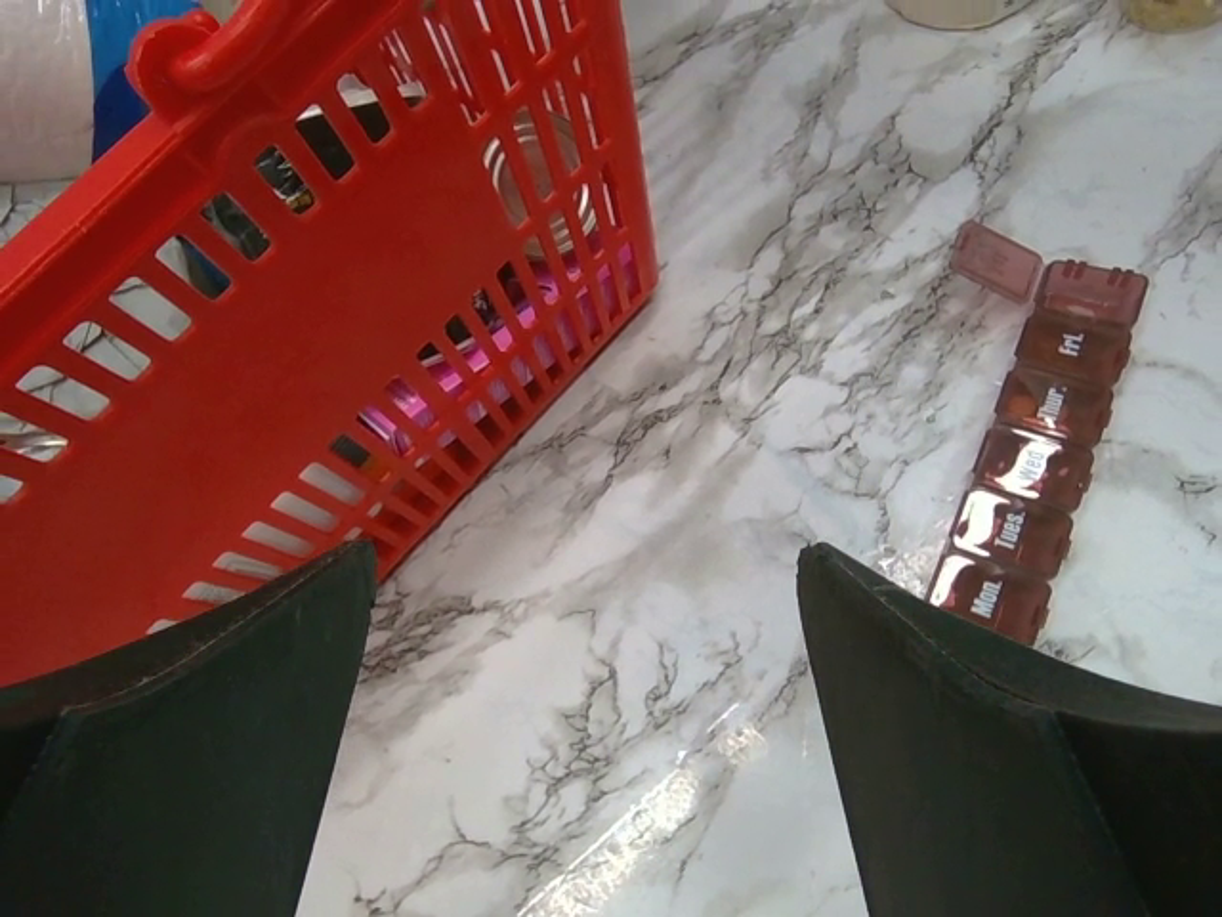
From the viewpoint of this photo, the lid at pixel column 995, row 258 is 32.2 cm away.
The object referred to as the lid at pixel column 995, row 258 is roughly 3.9 cm long.
